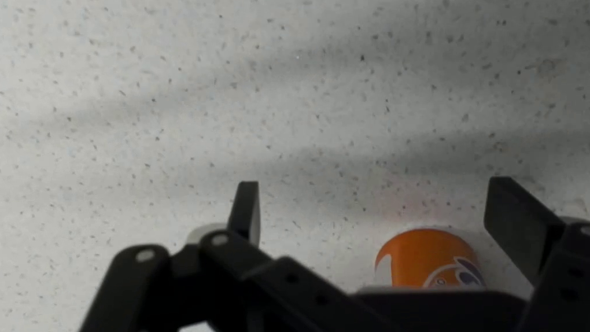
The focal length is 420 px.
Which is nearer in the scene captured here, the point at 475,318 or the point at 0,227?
the point at 475,318

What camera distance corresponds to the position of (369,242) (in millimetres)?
232

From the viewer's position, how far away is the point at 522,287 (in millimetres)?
232

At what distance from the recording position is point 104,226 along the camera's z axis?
0.255 meters

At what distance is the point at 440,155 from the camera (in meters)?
0.201

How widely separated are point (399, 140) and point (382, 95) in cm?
2.4

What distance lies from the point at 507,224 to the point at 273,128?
0.110m

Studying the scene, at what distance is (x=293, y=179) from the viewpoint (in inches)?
8.62

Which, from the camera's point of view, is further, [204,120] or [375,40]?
[204,120]

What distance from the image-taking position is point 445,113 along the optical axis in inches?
7.51

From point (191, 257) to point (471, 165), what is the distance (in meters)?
0.143

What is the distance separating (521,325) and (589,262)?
3.5cm

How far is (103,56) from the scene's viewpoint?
20.1 cm

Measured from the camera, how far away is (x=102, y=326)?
0.283 feet

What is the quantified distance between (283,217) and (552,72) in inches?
5.65

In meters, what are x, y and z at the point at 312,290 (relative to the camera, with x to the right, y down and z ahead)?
(0.004, 0.026, 0.090)

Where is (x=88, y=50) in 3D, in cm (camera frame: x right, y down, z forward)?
(-9.9, -5.6, 20.1)

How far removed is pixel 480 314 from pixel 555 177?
0.449ft

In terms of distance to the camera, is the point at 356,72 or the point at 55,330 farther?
the point at 55,330

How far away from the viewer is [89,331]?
3.35 inches

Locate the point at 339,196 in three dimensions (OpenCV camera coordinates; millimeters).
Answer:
(23, 16, 220)

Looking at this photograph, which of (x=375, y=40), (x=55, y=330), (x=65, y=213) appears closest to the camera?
(x=375, y=40)

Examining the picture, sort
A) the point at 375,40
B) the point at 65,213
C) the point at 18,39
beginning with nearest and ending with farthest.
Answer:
the point at 375,40
the point at 18,39
the point at 65,213
